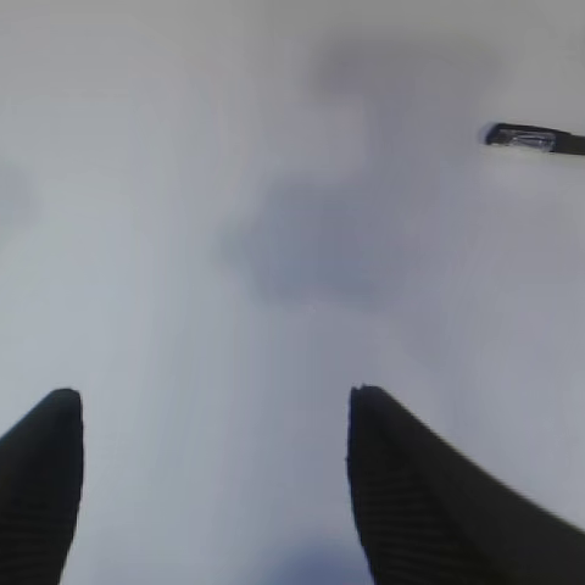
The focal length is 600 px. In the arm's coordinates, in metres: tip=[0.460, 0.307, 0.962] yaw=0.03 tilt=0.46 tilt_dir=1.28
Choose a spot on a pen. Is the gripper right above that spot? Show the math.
Pen: at (538, 139)
Where the gripper would land: (156, 357)
Error right in the picture ≈ 0.209 m
Error up in the picture ≈ 0.120 m
Picture right, in the arm's axes = (cos(yaw), sin(yaw)) = (cos(0.03), sin(0.03)) = (1.000, 0.030)
Picture up, in the arm's axes = (-sin(yaw), cos(yaw)) = (-0.030, 1.000)
Move = error right × picture right + error up × picture up = 0.209 × (1.000, 0.030) + 0.120 × (-0.030, 1.000) = (0.205, 0.126) m
Goal = tip + move = (0.460, 0.307) + (0.205, 0.126) = (0.665, 0.433) m
Length of the move = √(0.205² + 0.126²) = 0.241 m
Lined up (within 0.02 m)? 0.241 ≥ 0.02, so no
